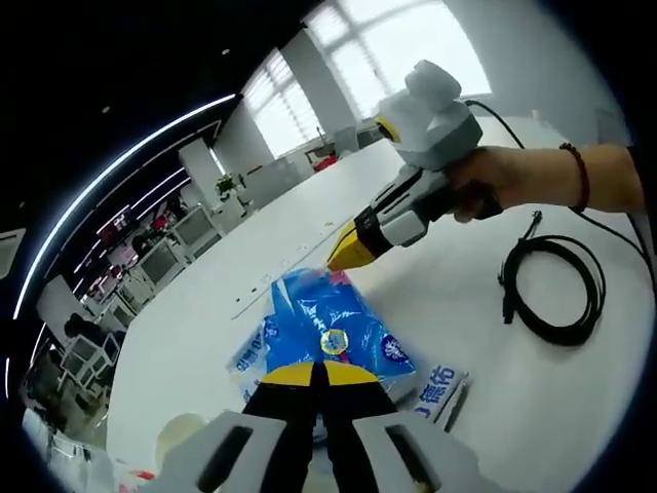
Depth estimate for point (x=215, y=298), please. Roughly 0.41 m.
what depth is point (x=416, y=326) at It's roughly 0.18 m from the lens.
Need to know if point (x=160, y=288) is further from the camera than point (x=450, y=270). yes
